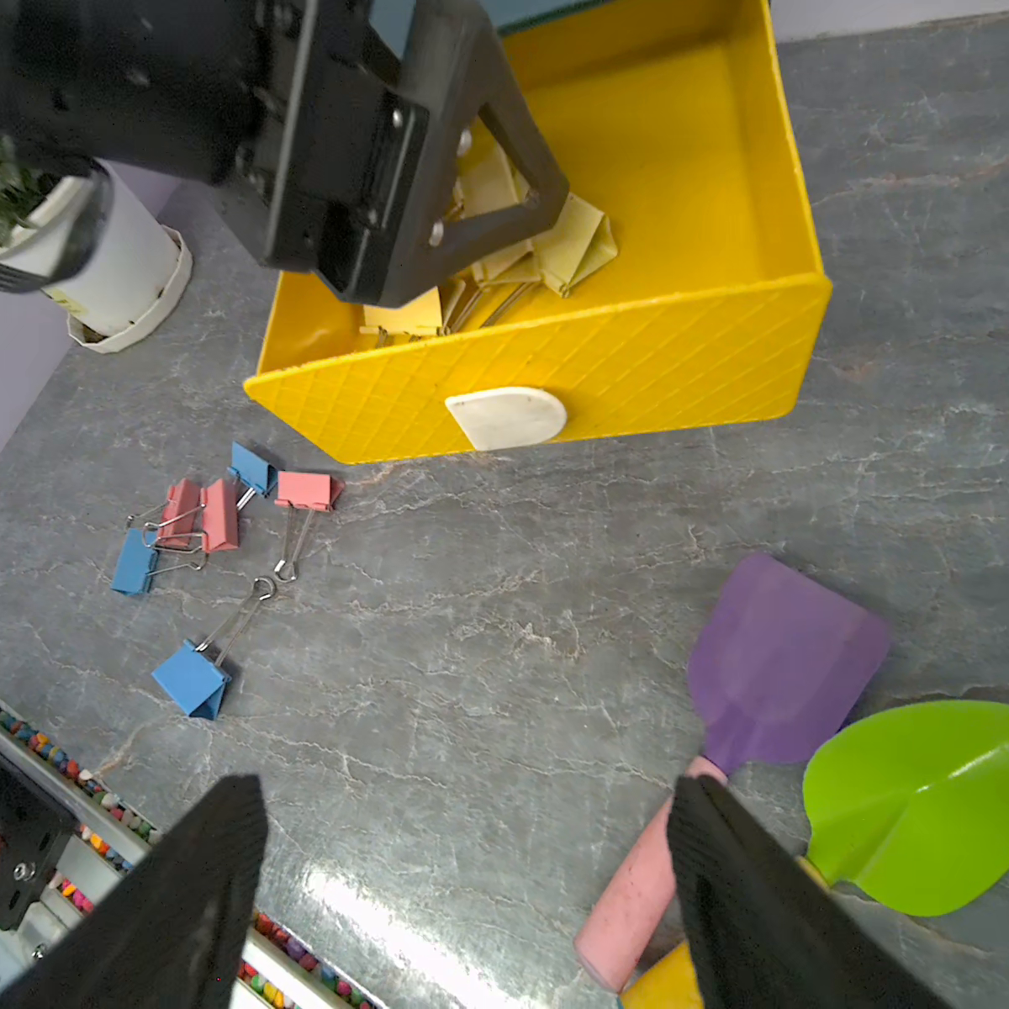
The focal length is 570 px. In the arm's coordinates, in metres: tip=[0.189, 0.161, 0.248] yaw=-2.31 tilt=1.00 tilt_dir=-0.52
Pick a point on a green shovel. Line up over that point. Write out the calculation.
Green shovel: pixel (927, 805)
Where the gripper would land: (614, 820)
Offset right in the picture ≈ 0.135 m
Offset up in the picture ≈ 0.006 m
Picture right, in the arm's axes = (cos(yaw), sin(yaw)) = (cos(-2.31), sin(-2.31)) = (-0.674, -0.739)
Picture up, in the arm's axes = (-sin(yaw), cos(yaw)) = (0.739, -0.674)
Move = offset right × picture right + offset up × picture up = 0.135 × (-0.674, -0.739) + 0.006 × (0.739, -0.674) = (-0.087, -0.104) m
Goal = tip + move = (0.189, 0.161) + (-0.087, -0.104) = (0.102, 0.057) m
Distance to move = √((-0.087)² + (-0.104)²) = 0.136 m
Lined up before the move (within 0.02 m)? 0.136 ≥ 0.02, so no
